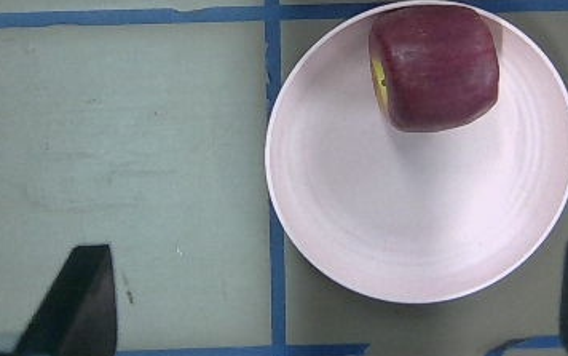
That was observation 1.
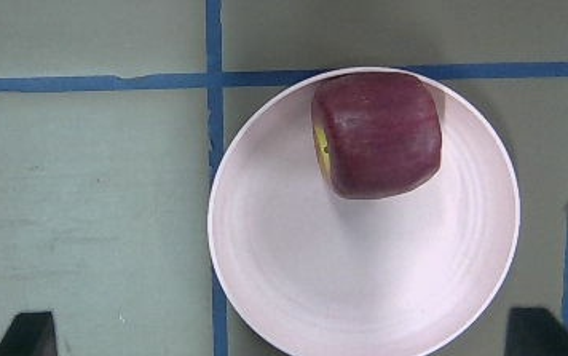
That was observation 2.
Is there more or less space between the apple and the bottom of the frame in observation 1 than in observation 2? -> More
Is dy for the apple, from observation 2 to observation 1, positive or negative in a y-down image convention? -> Negative
